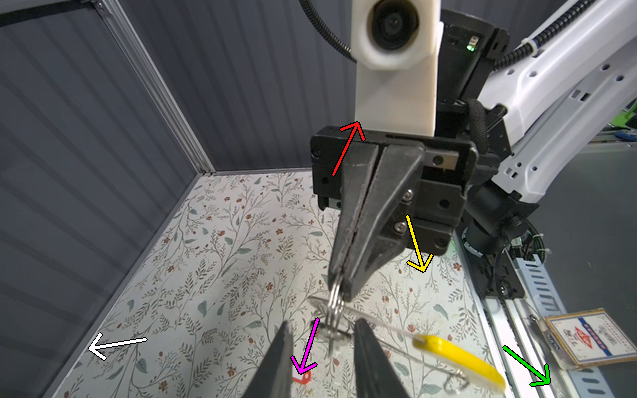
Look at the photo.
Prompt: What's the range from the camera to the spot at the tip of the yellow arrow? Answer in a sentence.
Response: Measured from the camera, the spot at the tip of the yellow arrow is 43.2 cm away.

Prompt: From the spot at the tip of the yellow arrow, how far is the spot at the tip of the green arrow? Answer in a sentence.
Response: Going straight from the spot at the tip of the yellow arrow to the spot at the tip of the green arrow covers 20.1 cm.

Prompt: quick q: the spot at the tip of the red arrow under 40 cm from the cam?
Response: yes

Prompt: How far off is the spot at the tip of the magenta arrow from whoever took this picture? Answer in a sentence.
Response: The depth of the spot at the tip of the magenta arrow is 35.6 cm.

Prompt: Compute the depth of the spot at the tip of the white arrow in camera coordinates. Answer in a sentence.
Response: In camera coordinates, the spot at the tip of the white arrow has a depth of 43.5 cm.

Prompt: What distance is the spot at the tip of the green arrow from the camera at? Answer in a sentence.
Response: The image puts the spot at the tip of the green arrow at a depth of 30.3 cm.

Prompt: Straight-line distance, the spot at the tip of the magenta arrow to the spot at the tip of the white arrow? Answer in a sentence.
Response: The distance from the spot at the tip of the magenta arrow to the spot at the tip of the white arrow is 40.8 cm.

